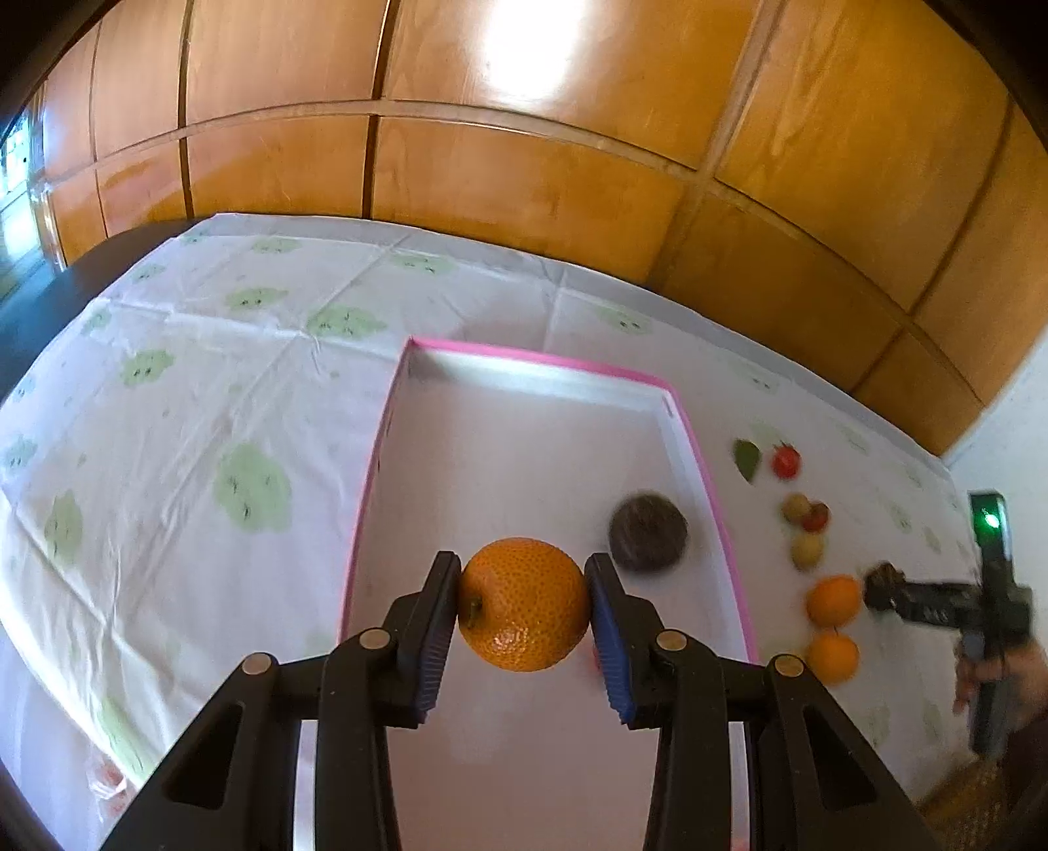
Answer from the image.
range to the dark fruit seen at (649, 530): 198 millimetres
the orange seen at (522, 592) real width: 33 millimetres
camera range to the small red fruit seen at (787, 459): 292 millimetres
